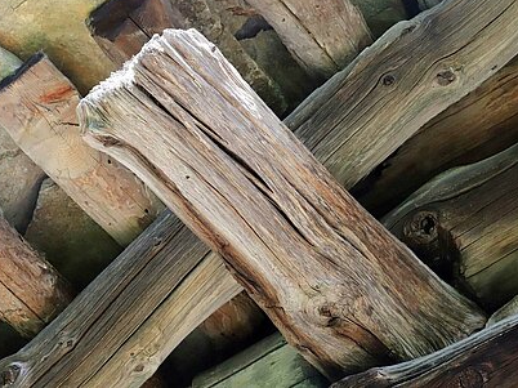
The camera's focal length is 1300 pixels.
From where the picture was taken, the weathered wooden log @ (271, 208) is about 171 cm away.
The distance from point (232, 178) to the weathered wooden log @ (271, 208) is 7 cm.
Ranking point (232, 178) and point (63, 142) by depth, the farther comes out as point (63, 142).
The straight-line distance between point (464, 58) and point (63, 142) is 64 cm.
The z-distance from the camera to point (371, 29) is 214 cm.
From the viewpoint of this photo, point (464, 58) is 193 cm away.
